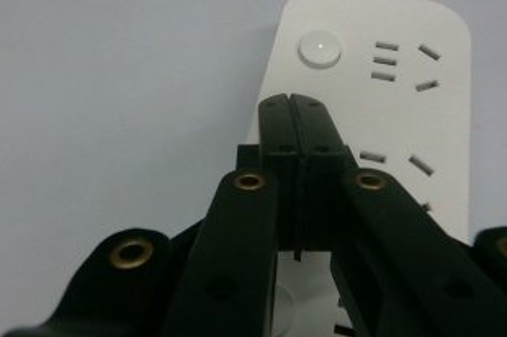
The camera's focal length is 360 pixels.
Can you tell whether the round button is broader than 2.8 centimeters? Answer: no
Straight-line distance, the round button located at (319, 48) to the white power strip located at (399, 87)? (Unit: cm) Number only. Answer: 3.0
